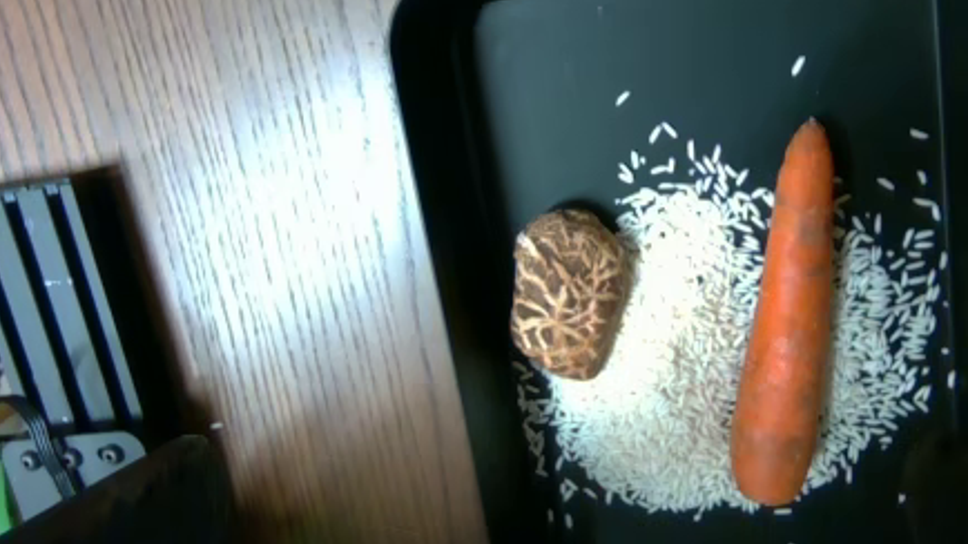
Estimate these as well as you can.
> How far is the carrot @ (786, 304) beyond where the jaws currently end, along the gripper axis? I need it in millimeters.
around 139 mm
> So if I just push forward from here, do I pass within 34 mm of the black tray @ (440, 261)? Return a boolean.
false
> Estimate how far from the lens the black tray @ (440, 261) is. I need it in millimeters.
around 250 mm
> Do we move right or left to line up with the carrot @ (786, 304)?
right
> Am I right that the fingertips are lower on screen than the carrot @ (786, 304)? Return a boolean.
true
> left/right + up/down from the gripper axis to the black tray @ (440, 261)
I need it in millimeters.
43 mm left, then 52 mm down
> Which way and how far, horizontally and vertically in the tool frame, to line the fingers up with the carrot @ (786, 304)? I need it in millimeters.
75 mm right, then 64 mm down
